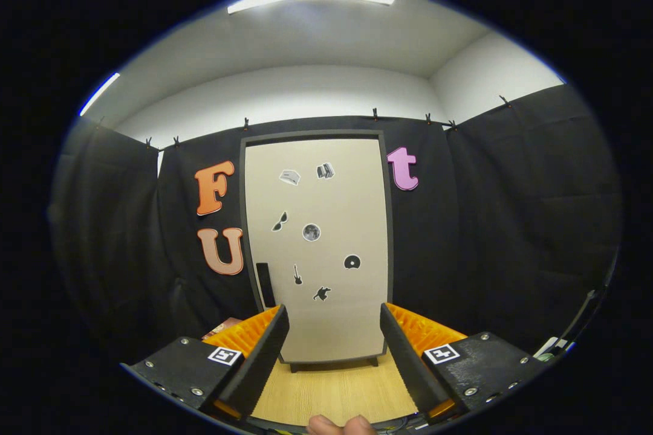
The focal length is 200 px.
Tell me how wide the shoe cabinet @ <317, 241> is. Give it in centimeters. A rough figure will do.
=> 39
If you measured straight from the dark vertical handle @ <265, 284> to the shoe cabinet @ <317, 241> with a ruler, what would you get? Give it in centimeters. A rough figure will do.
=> 21
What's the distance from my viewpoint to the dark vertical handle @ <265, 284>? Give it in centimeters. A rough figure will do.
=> 52
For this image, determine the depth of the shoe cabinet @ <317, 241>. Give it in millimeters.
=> 525
